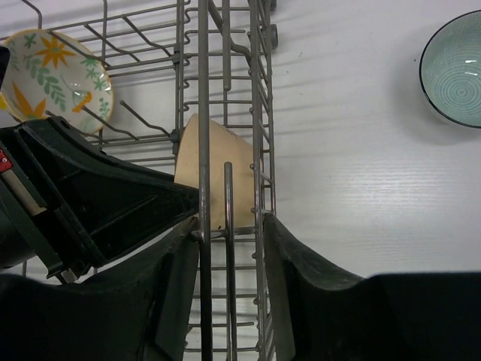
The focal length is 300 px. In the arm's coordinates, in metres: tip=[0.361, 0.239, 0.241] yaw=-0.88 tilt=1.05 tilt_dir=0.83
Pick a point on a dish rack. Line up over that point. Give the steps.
Dish rack: at (237, 68)
Where the gripper would land: (281, 227)
Gap right in the image ≈ -0.048 m
Gap up in the image ≈ 0.201 m
Image right, in the arm's axes = (cos(yaw), sin(yaw)) = (cos(-0.88), sin(-0.88)) = (0.637, -0.771)
Image up, in the arm's axes = (-sin(yaw), cos(yaw)) = (0.771, 0.637)
Move = gap right × image right + gap up × image up = -0.048 × (0.637, -0.771) + 0.201 × (0.771, 0.637) = (0.124, 0.165) m
Goal = tip + move = (0.361, 0.239) + (0.124, 0.165) = (0.485, 0.404) m
Distance to move = √(0.124² + 0.165²) = 0.206 m
Lined up already (within 0.02 m)? 0.206 ≥ 0.02, so no
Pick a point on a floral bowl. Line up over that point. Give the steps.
Floral bowl: at (50, 78)
Where the gripper would land: (281, 227)
Gap right in the image ≈ -0.265 m
Gap up in the image ≈ 0.180 m
Image right, in the arm's axes = (cos(yaw), sin(yaw)) = (cos(-0.88), sin(-0.88)) = (0.637, -0.771)
Image up, in the arm's axes = (-sin(yaw), cos(yaw)) = (0.771, 0.637)
Move = gap right × image right + gap up × image up = -0.265 × (0.637, -0.771) + 0.180 × (0.771, 0.637) = (-0.030, 0.319) m
Goal = tip + move = (0.361, 0.239) + (-0.030, 0.319) = (0.331, 0.558) m
Distance to move = √((-0.030)² + 0.319²) = 0.320 m
Lined up already (within 0.02 m)? 0.320 ≥ 0.02, so no
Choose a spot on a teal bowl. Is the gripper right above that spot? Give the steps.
Teal bowl: at (449, 64)
Where the gripper would land: (281, 227)
Gap right in the image ≈ 0.181 m
Gap up in the image ≈ 0.161 m
Image right, in the arm's axes = (cos(yaw), sin(yaw)) = (cos(-0.88), sin(-0.88)) = (0.637, -0.771)
Image up, in the arm's axes = (-sin(yaw), cos(yaw)) = (0.771, 0.637)
Move = gap right × image right + gap up × image up = 0.181 × (0.637, -0.771) + 0.161 × (0.771, 0.637) = (0.239, -0.037) m
Goal = tip + move = (0.361, 0.239) + (0.239, -0.037) = (0.600, 0.202) m
Distance to move = √(0.239² + (-0.037)²) = 0.242 m
Lined up (within 0.02 m)? 0.242 ≥ 0.02, so no
